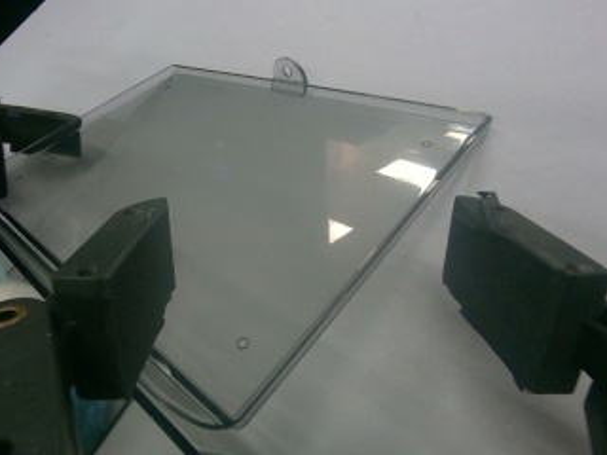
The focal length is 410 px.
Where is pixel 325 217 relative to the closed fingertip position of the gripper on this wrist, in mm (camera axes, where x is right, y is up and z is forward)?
(5, 10, 36)

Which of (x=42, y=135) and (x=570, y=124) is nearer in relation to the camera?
(x=570, y=124)

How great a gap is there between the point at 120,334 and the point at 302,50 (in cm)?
17.9

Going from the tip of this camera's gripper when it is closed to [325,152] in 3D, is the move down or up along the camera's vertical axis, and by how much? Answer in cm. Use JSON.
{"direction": "up", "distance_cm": 3.6}

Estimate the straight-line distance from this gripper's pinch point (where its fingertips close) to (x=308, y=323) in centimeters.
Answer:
2.9

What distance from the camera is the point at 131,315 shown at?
0.070 meters

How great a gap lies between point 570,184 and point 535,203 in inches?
0.42

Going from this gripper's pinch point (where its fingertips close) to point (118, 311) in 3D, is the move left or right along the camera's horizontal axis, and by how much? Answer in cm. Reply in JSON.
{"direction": "left", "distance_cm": 3.2}

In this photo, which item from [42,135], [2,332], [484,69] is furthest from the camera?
[42,135]

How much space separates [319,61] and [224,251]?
4.10 inches

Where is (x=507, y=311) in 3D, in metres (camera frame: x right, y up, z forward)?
(0.038, -0.016, 0.080)

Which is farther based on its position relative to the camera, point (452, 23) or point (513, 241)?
point (452, 23)

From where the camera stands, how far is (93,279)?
0.062m

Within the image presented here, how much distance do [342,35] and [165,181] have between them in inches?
4.35

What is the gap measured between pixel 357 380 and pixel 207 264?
7.2 centimetres

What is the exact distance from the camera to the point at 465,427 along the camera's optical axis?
0.101 m

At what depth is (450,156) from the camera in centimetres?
14.3

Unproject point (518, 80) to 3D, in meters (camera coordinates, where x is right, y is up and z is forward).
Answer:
(0.076, 0.052, 0.149)

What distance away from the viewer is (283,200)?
160mm

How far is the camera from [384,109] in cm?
16.6

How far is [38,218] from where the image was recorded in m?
0.210

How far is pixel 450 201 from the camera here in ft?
0.439

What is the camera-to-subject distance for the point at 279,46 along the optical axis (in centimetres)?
21.6

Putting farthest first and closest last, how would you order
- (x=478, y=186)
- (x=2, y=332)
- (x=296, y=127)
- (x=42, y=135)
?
(x=42, y=135) > (x=296, y=127) > (x=478, y=186) > (x=2, y=332)

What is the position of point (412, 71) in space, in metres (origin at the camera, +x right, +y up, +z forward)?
(0.044, 0.064, 0.171)

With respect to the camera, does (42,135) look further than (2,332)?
Yes

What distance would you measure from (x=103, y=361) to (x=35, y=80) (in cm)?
35.0
